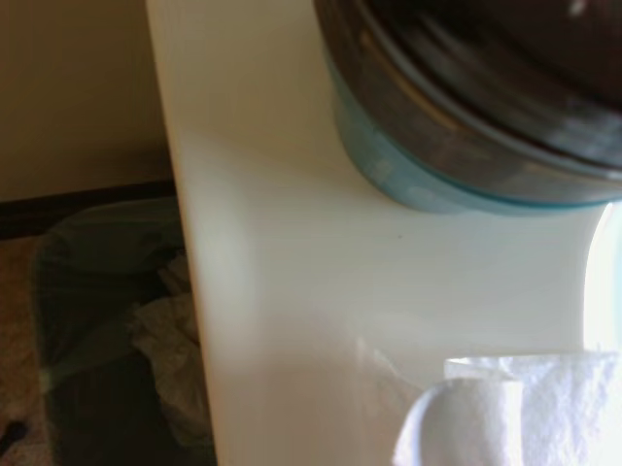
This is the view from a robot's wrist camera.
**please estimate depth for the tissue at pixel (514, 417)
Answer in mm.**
156

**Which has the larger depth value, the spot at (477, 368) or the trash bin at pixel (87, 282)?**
trash bin at pixel (87, 282)

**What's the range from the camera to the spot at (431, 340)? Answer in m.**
0.16

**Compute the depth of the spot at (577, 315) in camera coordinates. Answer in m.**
0.16

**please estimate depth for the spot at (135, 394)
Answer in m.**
0.77

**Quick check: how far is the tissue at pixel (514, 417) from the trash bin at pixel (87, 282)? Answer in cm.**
63

